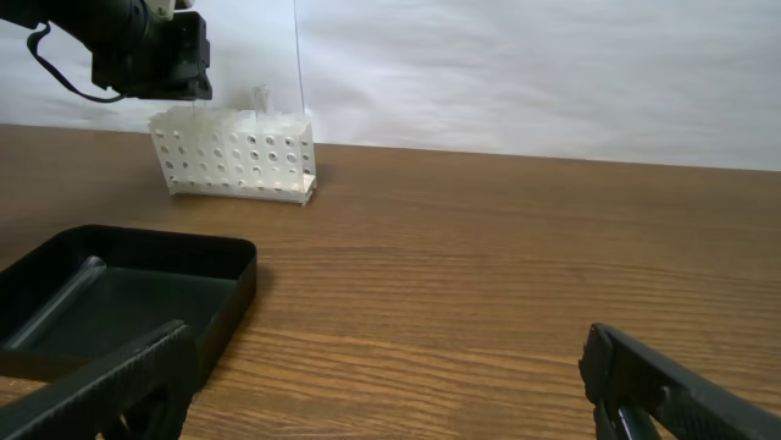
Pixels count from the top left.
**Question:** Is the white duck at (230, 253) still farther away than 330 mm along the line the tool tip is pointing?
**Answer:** I don't see a white duck.

